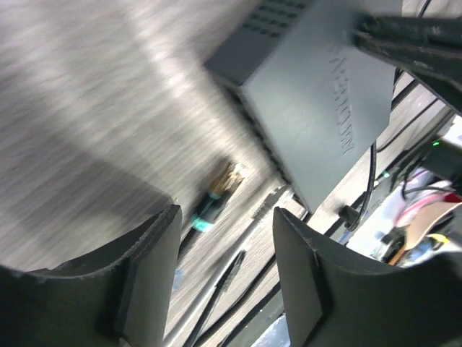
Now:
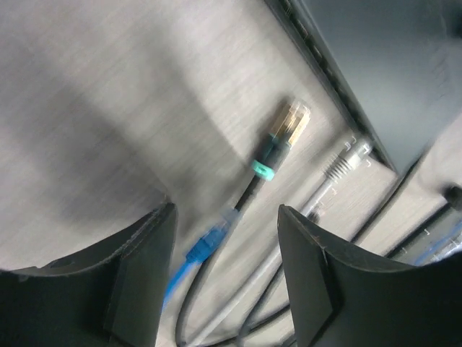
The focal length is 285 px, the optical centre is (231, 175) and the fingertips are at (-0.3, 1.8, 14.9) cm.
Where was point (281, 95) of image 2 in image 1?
[218, 155]
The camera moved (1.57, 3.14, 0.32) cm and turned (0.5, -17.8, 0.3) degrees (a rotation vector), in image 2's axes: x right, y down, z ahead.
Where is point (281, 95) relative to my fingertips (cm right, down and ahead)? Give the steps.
Same point in image 1: (218, 155)
Lens distortion: small
Without the rotation = (218, 155) rotated by (-0.5, 17.8, -0.3) degrees = (308, 157)
Parallax in y = 157 - 95 = 62 px
Pixels from centre = 157 - 175 = -18 px
Depth = (focal length · move down - pixels from centre · move ahead) / parallax = (285 · 3.14 - (-18) · 0.32) / 62 = (894.9 - (-5.76)) / 62 = 900.66 / 62 = 14.5 cm
Right of the camera = (x - centre x) · depth / focal length = (281 - 231) · 14.5 / 285 = 2.5 cm
Down from the camera = (y - centre y) · depth / focal length = (95 - 175) · 14.5 / 285 = -4.1 cm
From the fingertips = (right, down, depth) - fingertips = (2.5, -4.1, 14.5) - (-0.3, 1.8, 14.9) = (2.8, -5.9, -0.4) cm
If I closed now, would that point be between the fingertips? no
